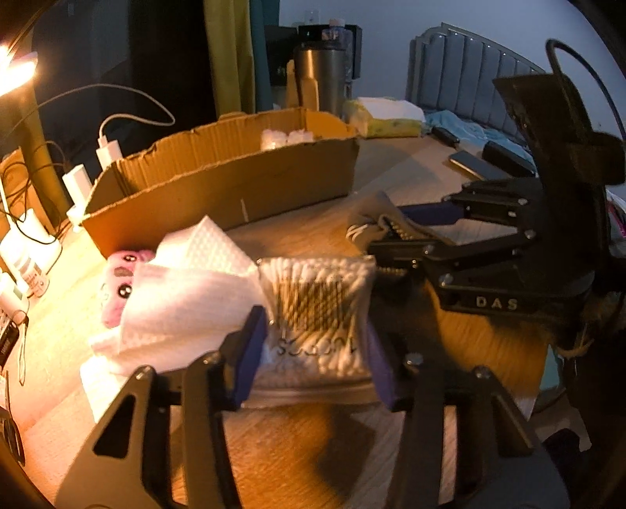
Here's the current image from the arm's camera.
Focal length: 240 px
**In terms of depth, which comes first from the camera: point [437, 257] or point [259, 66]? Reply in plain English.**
Of point [437, 257] and point [259, 66], the lower depth value goes to point [437, 257].

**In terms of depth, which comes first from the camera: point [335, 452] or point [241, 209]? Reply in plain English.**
Of point [335, 452] and point [241, 209], the lower depth value goes to point [335, 452].

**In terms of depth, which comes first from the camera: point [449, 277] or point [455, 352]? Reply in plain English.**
Of point [449, 277] and point [455, 352], the lower depth value goes to point [449, 277].

